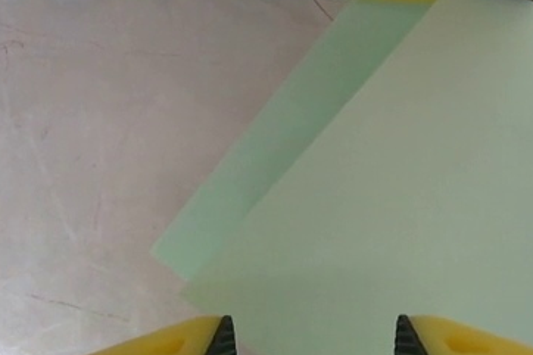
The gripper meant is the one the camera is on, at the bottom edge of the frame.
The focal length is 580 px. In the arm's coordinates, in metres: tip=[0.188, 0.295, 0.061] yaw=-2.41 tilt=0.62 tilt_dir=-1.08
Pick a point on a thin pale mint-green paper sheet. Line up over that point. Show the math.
Thin pale mint-green paper sheet: at (370, 28)
Spot straight below the gripper: (280, 298)
Gap right in the image ≈ 0.024 m
Gap up in the image ≈ 0.069 m
Image right, in the arm's axes = (cos(yaw), sin(yaw)) = (cos(-2.41), sin(-2.41)) = (-0.744, -0.668)
Image up, in the arm's axes = (-sin(yaw), cos(yaw)) = (0.668, -0.744)
Move = gap right × image right + gap up × image up = 0.024 × (-0.744, -0.668) + 0.069 × (0.668, -0.744) = (0.028, -0.067) m
New position = tip + move = (0.188, 0.295) + (0.028, -0.067) = (0.216, 0.228) m
Length of the move = √(0.028² + (-0.067)²) = 0.073 m
Lined up before moving (within 0.02 m)? 0.073 ≥ 0.02, so no
